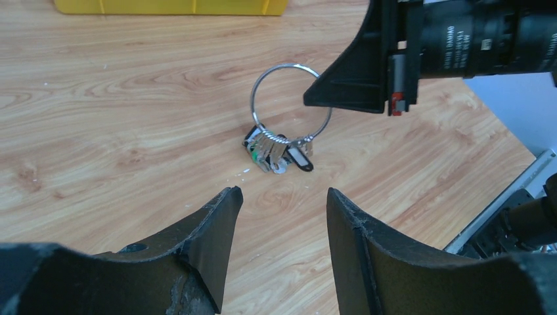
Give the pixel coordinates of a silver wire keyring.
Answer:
(253, 108)

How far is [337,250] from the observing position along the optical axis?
0.117 m

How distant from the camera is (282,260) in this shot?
0.997 ft

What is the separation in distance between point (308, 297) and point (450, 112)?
0.468 m

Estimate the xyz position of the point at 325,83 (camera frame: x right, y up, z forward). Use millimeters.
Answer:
(39, 71, 263)

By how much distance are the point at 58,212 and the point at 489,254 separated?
0.517 metres

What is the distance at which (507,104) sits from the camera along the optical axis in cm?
64.4

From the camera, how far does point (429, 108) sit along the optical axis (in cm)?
54.2

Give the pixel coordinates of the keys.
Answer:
(276, 152)

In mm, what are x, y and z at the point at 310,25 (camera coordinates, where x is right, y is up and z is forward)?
(52, 262, 548)

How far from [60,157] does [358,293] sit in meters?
0.317

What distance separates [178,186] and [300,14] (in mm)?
426

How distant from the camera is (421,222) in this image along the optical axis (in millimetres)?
395

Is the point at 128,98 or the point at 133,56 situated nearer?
the point at 128,98

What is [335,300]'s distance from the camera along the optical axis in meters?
0.302

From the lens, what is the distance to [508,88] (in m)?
0.632

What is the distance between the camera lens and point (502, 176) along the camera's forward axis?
20.18 inches

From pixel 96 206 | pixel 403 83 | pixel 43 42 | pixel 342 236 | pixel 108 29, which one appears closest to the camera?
pixel 342 236

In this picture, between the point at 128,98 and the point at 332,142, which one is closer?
the point at 128,98
